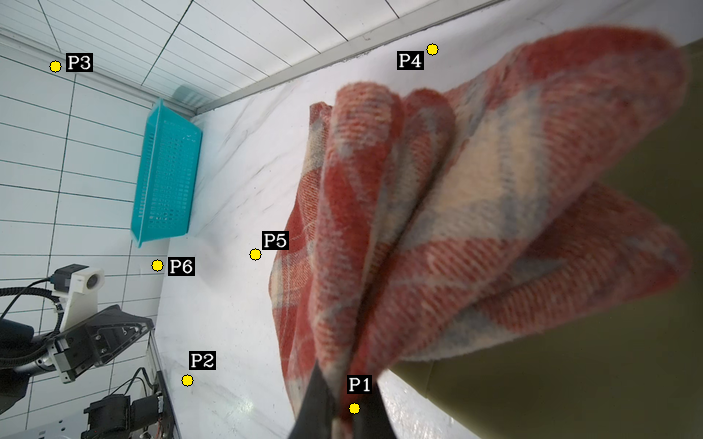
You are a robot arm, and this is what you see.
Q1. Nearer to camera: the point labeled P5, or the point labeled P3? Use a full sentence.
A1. In this photo, of the point labeled P5 and the point labeled P3, the one closer to the camera is the point labeled P5.

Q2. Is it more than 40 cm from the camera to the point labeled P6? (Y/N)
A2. Y

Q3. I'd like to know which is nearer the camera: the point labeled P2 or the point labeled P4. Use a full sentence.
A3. Comparing how far the point labeled P2 and the point labeled P4 are from the camera, the nearer is the point labeled P4.

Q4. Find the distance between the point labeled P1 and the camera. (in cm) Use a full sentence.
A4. The point labeled P1 lies at roughly 6.6 cm from the camera.

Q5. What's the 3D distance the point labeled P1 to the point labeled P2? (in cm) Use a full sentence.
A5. The actual distance between the point labeled P1 and the point labeled P2 is close to 66.5 cm.

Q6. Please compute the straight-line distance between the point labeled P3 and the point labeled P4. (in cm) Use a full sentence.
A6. The straight-line distance between the point labeled P3 and the point labeled P4 is 92.5 cm.

